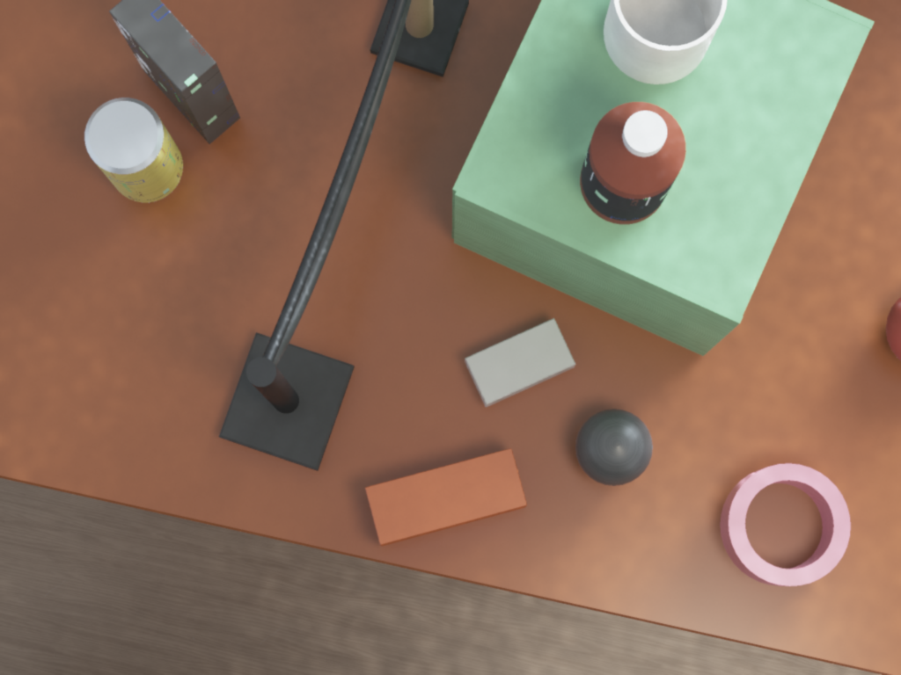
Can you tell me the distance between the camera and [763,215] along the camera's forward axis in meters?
1.434

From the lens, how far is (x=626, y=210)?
54.29 inches

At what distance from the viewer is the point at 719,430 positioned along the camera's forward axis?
5.298 feet

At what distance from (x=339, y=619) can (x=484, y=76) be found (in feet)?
3.170

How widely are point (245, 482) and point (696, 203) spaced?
47.4 centimetres

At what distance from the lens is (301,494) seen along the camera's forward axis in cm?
160.6

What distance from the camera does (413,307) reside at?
1.629m

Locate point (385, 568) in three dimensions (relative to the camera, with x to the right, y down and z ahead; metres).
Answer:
(-0.085, 0.304, 2.397)

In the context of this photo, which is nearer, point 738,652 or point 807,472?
point 807,472

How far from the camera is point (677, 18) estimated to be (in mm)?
1451

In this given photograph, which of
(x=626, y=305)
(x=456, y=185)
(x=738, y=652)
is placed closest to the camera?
(x=456, y=185)

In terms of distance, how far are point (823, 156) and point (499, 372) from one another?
1.171 ft

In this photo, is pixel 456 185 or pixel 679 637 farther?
pixel 679 637

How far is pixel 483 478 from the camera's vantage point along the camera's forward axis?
1.563 m

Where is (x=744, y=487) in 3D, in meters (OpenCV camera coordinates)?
(0.252, 0.128, 1.560)

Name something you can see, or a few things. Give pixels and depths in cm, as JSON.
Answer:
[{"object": "bottle", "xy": [632, 163], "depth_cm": 130.1}]

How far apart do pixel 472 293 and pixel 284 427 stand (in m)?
0.206

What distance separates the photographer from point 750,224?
1433mm
